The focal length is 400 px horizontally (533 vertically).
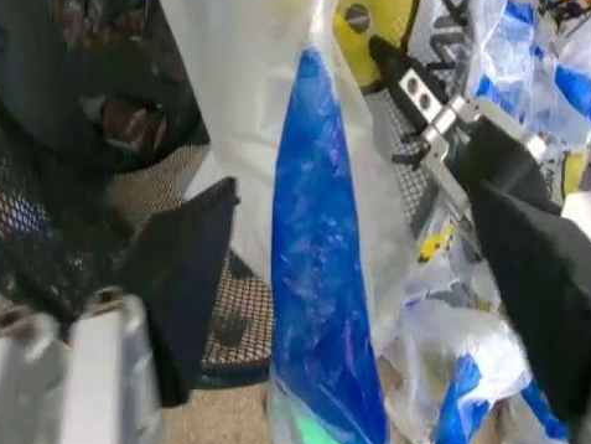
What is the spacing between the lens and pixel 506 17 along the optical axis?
0.76 metres

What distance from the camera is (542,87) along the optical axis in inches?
32.70

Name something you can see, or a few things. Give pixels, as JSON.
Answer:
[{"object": "bin", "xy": [11, 212]}]

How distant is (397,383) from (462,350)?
0.388ft

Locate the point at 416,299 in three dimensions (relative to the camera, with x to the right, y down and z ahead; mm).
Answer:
(207, 98, 672)

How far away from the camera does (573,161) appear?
0.69 meters

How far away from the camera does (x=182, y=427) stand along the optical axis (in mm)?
507

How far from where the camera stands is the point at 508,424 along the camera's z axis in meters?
0.77

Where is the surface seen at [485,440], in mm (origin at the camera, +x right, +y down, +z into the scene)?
(370, 319, 768)

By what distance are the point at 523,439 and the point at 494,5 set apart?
0.61 m

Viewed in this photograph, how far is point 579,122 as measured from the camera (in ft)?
2.54

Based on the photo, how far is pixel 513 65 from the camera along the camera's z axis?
755mm

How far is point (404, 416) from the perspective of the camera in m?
0.64
